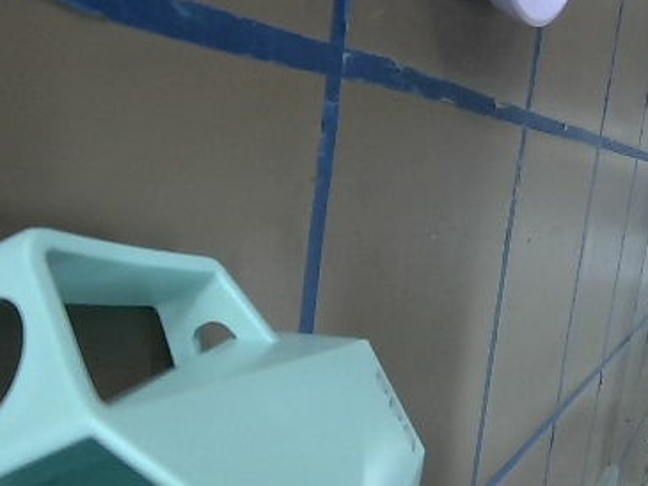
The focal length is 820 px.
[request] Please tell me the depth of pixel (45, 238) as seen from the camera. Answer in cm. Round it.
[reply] Seen from the camera, pixel (45, 238) lies at a depth of 14 centimetres.
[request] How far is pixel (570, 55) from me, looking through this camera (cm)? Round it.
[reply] Pixel (570, 55) has a depth from the camera of 55 centimetres.
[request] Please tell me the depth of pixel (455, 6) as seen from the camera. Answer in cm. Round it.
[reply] The distance between the lens and pixel (455, 6) is 35 centimetres.
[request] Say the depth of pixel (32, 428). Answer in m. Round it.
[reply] Pixel (32, 428) has a depth from the camera of 0.12 metres.
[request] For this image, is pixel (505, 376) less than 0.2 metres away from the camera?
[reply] no
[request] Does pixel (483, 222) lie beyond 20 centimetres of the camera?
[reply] yes
